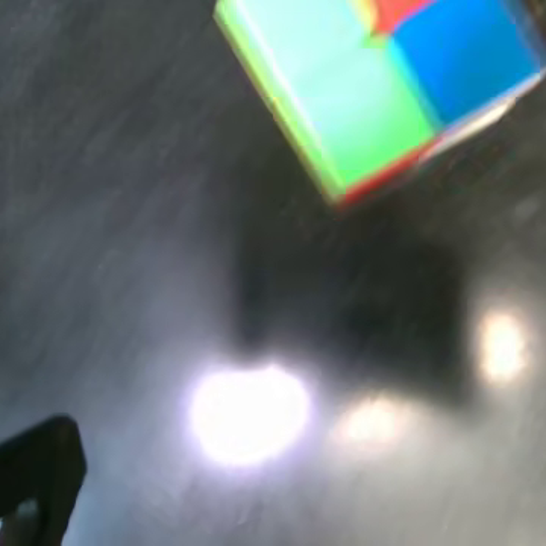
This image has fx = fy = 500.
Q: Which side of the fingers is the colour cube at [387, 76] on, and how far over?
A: right 1.3 centimeters
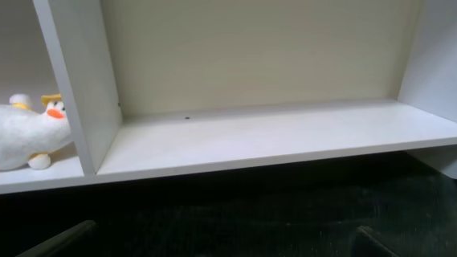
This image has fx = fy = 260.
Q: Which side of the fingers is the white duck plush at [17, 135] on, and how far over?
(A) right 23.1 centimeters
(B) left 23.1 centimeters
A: B
